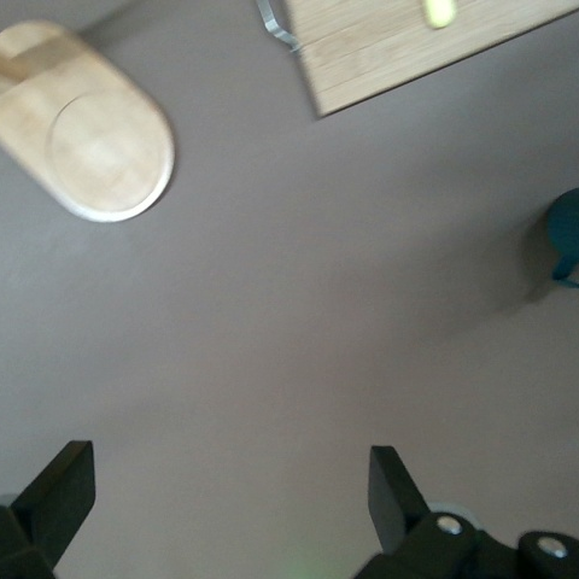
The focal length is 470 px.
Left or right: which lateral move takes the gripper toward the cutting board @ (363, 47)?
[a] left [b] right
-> b
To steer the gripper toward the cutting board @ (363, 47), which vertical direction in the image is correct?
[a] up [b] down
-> a
